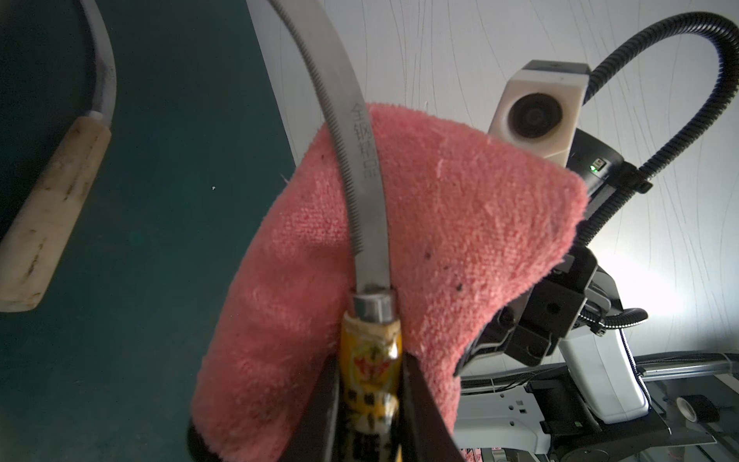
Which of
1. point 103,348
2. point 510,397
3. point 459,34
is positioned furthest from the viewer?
point 459,34

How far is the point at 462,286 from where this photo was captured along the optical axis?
6.8 cm

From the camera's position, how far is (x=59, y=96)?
17.9cm

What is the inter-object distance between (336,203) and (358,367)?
40 mm

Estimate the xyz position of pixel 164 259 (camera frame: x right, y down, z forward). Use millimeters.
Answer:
(-186, 24, 236)

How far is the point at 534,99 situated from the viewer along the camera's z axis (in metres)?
0.110

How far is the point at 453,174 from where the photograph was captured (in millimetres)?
69

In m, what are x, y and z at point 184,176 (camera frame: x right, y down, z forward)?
(-0.195, -0.054, 0.272)

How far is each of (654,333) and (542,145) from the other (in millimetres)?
856

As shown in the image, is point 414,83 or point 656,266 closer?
point 414,83

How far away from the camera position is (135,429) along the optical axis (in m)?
0.193

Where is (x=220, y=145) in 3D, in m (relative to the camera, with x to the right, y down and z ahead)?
(-0.193, -0.105, 0.336)

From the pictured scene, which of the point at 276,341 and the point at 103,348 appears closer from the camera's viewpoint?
the point at 276,341

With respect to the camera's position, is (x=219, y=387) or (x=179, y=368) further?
(x=179, y=368)

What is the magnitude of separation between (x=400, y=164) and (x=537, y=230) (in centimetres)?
3.9

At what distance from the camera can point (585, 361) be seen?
0.876ft

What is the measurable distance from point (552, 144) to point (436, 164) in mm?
76

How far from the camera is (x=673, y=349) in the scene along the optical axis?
2.137 ft

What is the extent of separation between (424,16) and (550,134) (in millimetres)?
505

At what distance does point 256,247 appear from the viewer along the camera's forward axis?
0.076 m

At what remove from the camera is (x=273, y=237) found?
0.075 meters

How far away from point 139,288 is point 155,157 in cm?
11.3

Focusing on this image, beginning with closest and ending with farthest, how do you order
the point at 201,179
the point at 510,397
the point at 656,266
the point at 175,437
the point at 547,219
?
the point at 547,219
the point at 175,437
the point at 201,179
the point at 510,397
the point at 656,266
